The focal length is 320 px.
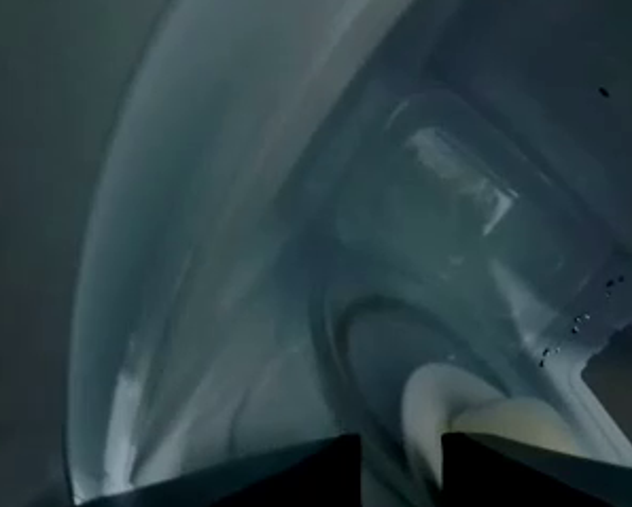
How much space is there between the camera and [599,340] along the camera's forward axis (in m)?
0.220

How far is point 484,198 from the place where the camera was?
0.274m

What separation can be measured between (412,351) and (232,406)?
132mm

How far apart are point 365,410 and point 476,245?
0.222 meters

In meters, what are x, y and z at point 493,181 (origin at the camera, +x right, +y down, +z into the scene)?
(0.161, -0.071, 0.264)

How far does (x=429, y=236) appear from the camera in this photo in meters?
0.297

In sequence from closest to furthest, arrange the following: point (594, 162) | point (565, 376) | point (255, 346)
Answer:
point (255, 346), point (594, 162), point (565, 376)

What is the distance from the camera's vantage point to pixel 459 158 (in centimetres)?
26.4

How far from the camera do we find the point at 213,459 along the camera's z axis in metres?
0.090

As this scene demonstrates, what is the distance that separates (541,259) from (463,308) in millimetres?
100

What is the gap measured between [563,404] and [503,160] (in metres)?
0.242

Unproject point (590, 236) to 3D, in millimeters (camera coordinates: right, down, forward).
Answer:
(277, -23, 251)

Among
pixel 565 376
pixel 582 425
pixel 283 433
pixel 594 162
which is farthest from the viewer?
pixel 565 376

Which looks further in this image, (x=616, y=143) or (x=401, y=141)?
(x=401, y=141)

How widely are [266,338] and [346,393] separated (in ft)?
0.148

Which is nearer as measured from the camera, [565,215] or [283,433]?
[283,433]

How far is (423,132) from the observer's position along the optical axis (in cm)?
26.1

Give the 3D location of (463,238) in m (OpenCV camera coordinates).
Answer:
(0.143, -0.017, 0.292)

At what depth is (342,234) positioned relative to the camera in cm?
29.5

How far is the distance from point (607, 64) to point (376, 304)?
0.673ft

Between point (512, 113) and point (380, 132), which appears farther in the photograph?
point (380, 132)

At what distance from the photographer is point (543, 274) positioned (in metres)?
0.282

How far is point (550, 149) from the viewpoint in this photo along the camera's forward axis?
200mm
